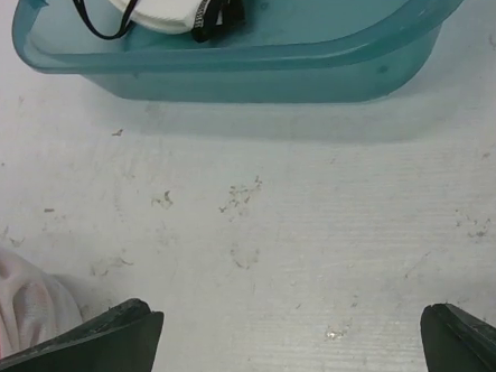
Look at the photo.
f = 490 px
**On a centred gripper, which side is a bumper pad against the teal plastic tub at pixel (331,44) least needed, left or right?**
left

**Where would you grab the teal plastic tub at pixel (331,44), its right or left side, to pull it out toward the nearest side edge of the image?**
right

